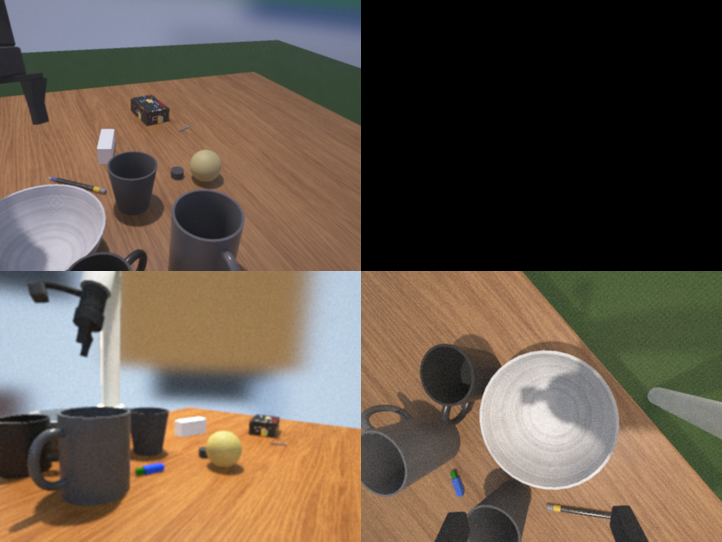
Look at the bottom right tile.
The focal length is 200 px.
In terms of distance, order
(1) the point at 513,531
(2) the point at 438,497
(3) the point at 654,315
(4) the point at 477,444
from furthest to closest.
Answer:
(3) the point at 654,315, (2) the point at 438,497, (4) the point at 477,444, (1) the point at 513,531

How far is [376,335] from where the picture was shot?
0.332m

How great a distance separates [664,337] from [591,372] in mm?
1059

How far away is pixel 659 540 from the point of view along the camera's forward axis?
0.280 m

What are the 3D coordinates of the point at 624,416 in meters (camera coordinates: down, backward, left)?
(0.013, -0.264, -0.108)

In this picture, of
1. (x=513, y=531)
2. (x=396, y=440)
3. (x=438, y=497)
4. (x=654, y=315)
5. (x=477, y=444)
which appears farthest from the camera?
(x=654, y=315)

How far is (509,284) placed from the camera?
27.0 centimetres

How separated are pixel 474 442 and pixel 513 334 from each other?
176 millimetres

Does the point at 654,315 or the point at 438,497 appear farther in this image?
the point at 654,315

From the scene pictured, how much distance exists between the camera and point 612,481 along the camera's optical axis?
282 mm

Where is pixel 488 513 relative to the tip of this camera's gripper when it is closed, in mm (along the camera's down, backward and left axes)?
(97, -191, 76)

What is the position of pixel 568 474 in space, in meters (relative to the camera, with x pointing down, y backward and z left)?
(0.082, -0.247, -0.033)

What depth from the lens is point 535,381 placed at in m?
0.271

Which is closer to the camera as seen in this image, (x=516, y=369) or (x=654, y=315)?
(x=516, y=369)

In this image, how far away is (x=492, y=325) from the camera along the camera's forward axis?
0.933ft

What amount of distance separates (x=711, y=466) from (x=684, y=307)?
0.836 meters

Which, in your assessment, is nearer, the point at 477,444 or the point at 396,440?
the point at 396,440

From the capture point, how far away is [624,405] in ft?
0.859

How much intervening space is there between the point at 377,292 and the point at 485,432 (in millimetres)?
290

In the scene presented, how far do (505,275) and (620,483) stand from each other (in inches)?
12.58

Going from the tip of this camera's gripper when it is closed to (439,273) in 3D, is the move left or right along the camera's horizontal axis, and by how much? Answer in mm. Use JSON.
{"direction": "left", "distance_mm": 144}

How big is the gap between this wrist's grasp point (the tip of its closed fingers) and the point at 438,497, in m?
0.328

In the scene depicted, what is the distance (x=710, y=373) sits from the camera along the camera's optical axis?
1019mm

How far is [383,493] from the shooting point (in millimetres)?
252

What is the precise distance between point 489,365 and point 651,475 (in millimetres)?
254

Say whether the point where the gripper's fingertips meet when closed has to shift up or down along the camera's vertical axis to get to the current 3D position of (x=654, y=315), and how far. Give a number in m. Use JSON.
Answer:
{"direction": "up", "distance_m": 0.516}

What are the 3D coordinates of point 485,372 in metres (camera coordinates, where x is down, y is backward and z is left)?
(-0.041, -0.243, 0.067)
